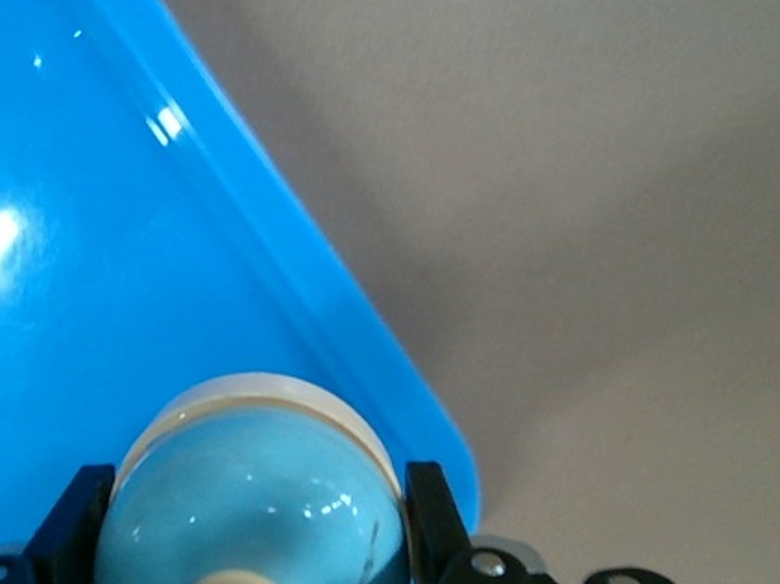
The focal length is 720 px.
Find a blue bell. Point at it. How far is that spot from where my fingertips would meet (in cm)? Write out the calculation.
Where the fingertips would meet: at (258, 492), depth ≈ 16.4 cm
Blue bell: at (250, 544), depth ≈ 11.8 cm
Forward = object depth − fingertip depth = 11.8 − 16.4 = -4.6 cm
Right of the fingertips ≈ 0.2 cm
Down from the fingertips ≈ -0.8 cm
Distance = √(forward² + right² + down²) = √((-4.6)² + 0.2² + (-0.8)²) = 4.7 cm
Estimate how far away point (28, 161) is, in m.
0.219
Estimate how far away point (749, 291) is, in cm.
22.2
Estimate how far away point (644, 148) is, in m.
0.217
